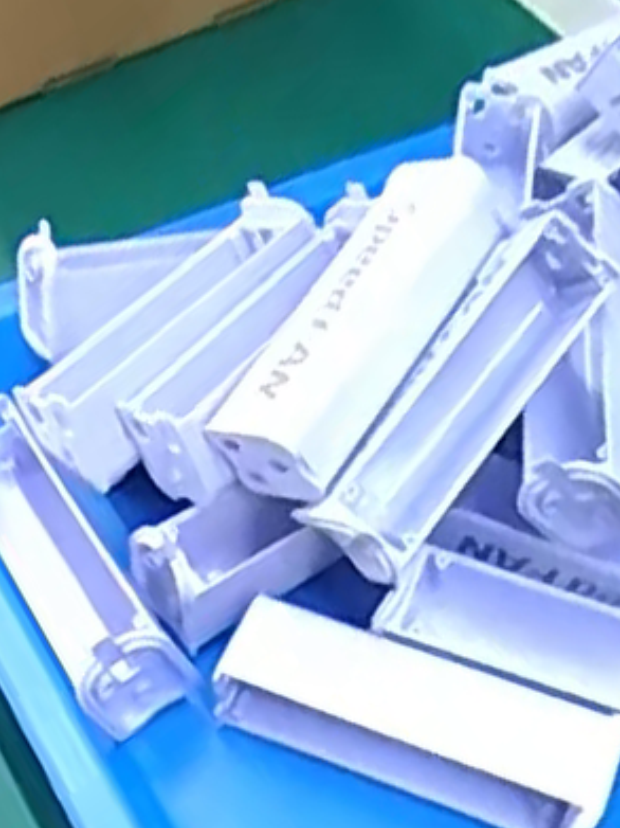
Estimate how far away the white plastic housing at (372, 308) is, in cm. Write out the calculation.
Edge pixels: (477, 163), (249, 489)
Real span ~ 10.6 cm
Span in the image = sqrt((477 - 249)**2 + (489 - 163)**2) = 398 px
Focal length ~ 1360 px
Depth = focal length * real span / span in the image = 1360 * 10.6 / 398 = 36.2 cm
